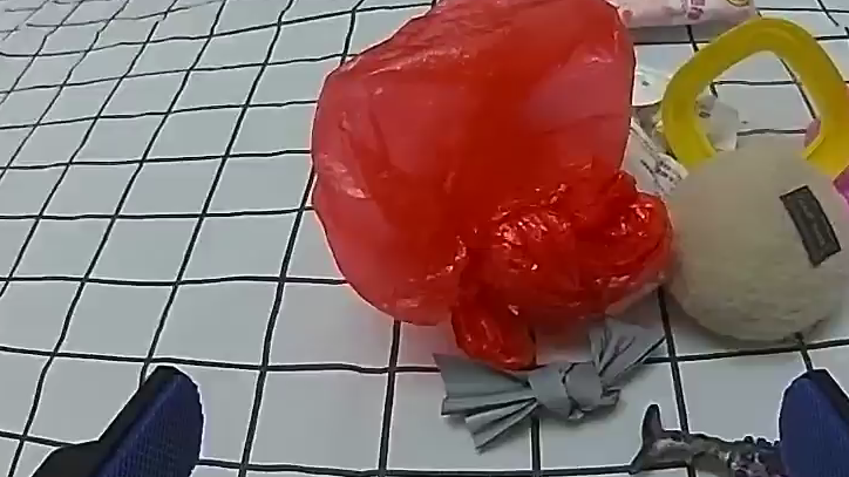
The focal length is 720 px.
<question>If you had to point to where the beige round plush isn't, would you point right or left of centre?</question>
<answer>left</answer>
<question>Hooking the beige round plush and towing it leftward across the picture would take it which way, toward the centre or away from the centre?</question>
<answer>toward the centre</answer>
